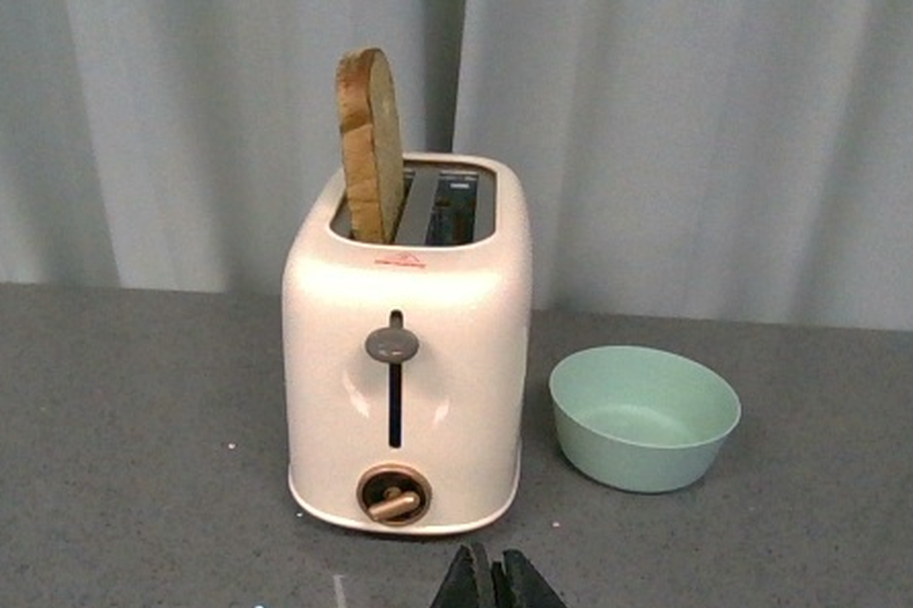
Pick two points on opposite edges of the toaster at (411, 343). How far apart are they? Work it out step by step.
Physical span: about 12.2 cm
Edge pixels: (283, 343), (527, 343)
Apparent span = 527 - 283 = 244 px
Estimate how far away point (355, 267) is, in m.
0.385
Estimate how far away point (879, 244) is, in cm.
67.6
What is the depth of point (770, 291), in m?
0.707
